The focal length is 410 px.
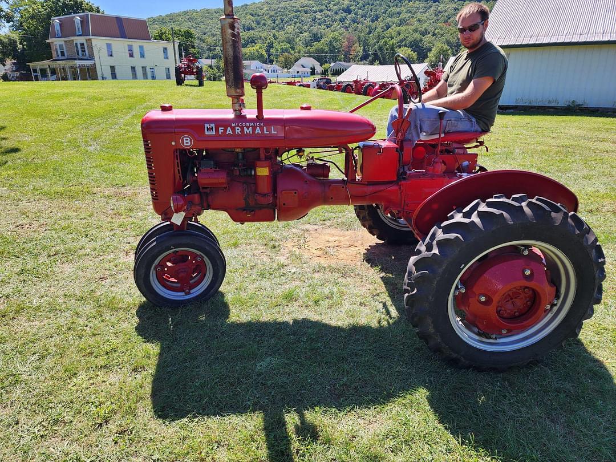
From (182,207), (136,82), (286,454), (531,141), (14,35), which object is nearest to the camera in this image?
(286,454)

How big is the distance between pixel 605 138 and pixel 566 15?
1097 cm

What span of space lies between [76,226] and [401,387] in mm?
4360

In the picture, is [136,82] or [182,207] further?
[136,82]

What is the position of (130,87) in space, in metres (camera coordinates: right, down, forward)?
(-8.35, -6.76, 19.44)

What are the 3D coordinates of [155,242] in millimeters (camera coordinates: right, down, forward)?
(-1168, 90, 3168)

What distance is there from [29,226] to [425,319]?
486 cm

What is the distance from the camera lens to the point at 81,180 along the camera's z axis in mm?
6902

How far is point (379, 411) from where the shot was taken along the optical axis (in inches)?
94.9

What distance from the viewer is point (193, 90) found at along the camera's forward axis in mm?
20125

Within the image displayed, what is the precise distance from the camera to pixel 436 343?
255 cm

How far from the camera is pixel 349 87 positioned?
27.5 metres

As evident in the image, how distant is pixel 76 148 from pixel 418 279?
876 centimetres

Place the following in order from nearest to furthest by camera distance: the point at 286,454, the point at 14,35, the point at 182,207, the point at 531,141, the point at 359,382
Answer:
the point at 286,454, the point at 359,382, the point at 182,207, the point at 531,141, the point at 14,35

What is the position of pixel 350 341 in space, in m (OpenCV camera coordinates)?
(0.31, 0.81, 3.02)

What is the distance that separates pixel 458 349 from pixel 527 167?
6477 millimetres

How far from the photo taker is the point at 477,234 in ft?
7.87

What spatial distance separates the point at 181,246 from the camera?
10.5 feet

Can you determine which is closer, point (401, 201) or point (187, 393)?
point (187, 393)

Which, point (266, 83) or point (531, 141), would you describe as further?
point (531, 141)

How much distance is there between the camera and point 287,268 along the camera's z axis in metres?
4.07

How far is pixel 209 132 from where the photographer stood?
2.97m

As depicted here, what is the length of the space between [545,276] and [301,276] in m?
2.07
